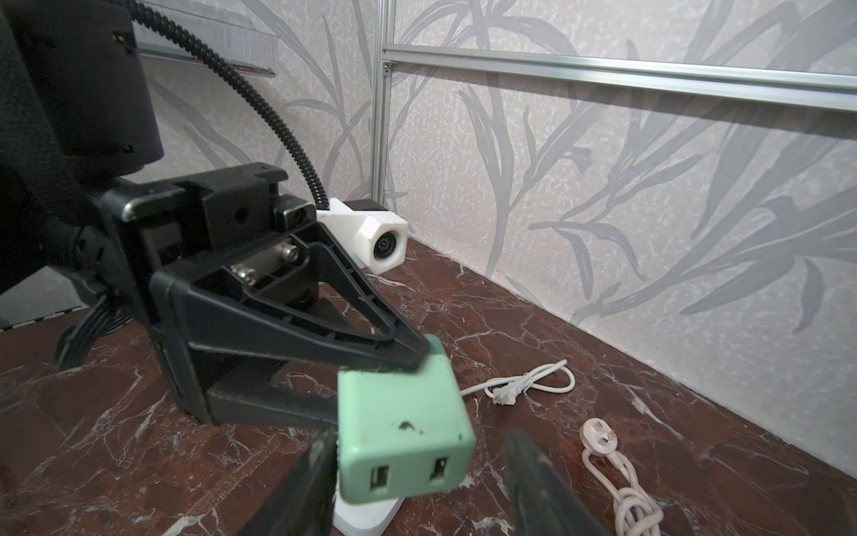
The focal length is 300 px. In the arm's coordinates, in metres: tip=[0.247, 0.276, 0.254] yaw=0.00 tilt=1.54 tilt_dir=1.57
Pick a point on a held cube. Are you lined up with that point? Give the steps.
Held cube: at (403, 436)
Spot straight below the gripper: (413, 442)
Offset right in the picture ≈ -0.003 m
Offset up in the picture ≈ -0.005 m
Picture right, in the arm's axes = (cos(yaw), sin(yaw)) = (cos(0.00), sin(0.00)) = (1.000, 0.000)
Picture up, in the arm's axes = (-sin(yaw), cos(yaw)) = (0.000, 1.000)
Move = offset right × picture right + offset up × picture up = -0.003 × (1.000, 0.000) + (-0.005) × (0.000, 1.000) = (-0.003, -0.005) m
Goal = tip + move = (0.247, 0.276) + (-0.003, -0.005) = (0.244, 0.271) m
Length of the move = √((-0.003)² + (-0.005)²) = 0.006 m
Lined up (within 0.02 m)? 0.006 < 0.02, so yes
